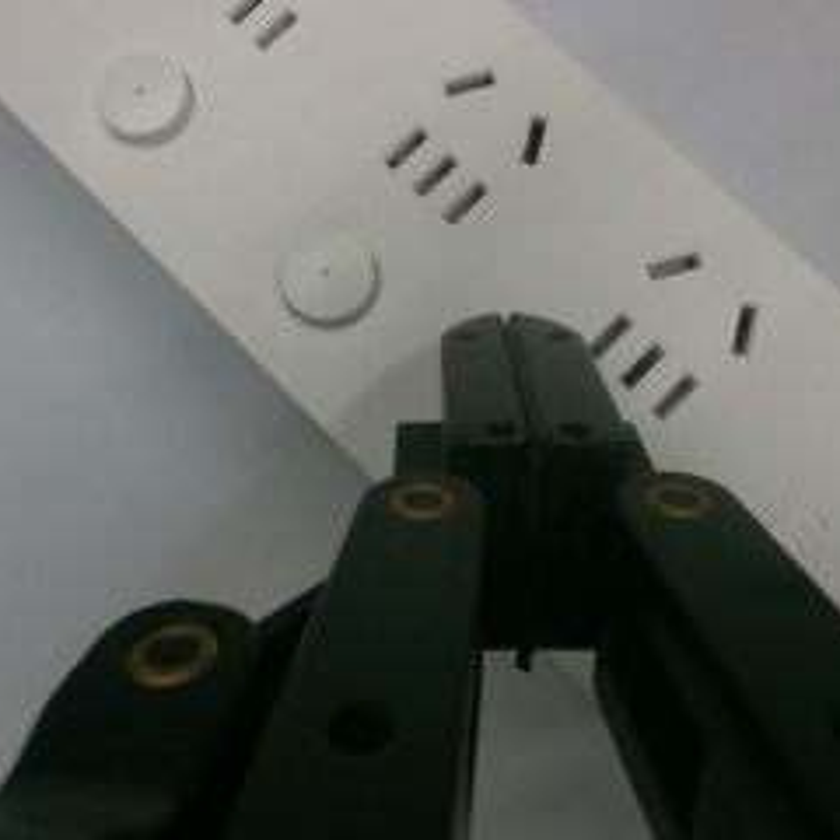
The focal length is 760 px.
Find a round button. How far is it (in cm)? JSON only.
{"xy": [327, 278], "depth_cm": 11.2}
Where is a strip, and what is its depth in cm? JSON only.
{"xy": [449, 211], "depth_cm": 11.6}
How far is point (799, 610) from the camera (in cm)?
6.2
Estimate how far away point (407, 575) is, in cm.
6.6
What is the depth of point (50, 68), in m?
0.121
